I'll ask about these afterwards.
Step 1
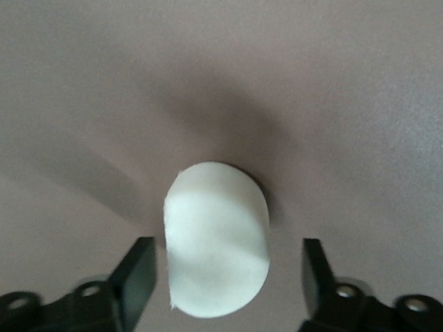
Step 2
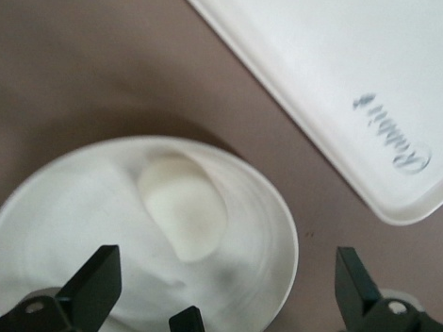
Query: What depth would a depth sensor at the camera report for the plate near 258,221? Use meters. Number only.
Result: 0.262
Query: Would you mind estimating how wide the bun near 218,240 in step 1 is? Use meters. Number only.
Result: 0.042
